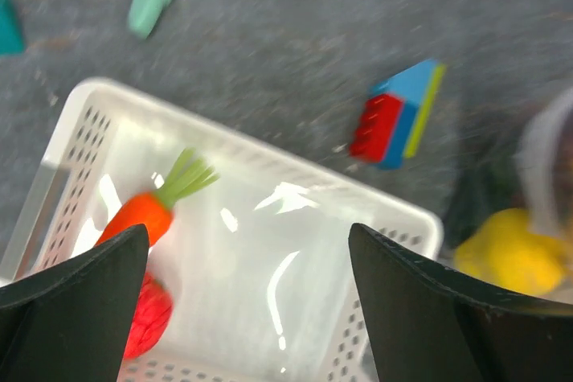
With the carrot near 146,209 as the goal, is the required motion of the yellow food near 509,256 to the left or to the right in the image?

left

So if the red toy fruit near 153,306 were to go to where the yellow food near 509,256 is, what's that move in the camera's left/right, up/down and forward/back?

right: 28.7 centimeters, up: 3.3 centimeters, forward: 2.2 centimeters

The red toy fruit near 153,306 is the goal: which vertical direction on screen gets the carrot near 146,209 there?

down

